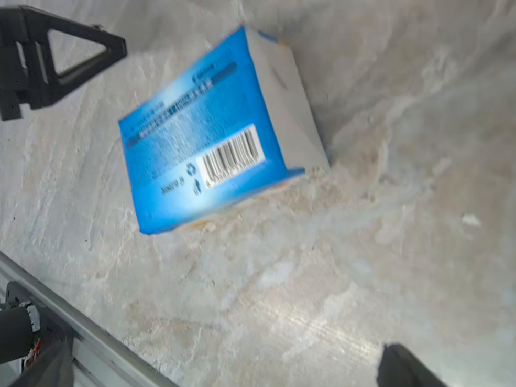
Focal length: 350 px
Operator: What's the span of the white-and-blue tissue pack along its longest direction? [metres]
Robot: 0.149 m.
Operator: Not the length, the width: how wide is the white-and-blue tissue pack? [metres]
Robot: 0.097 m.
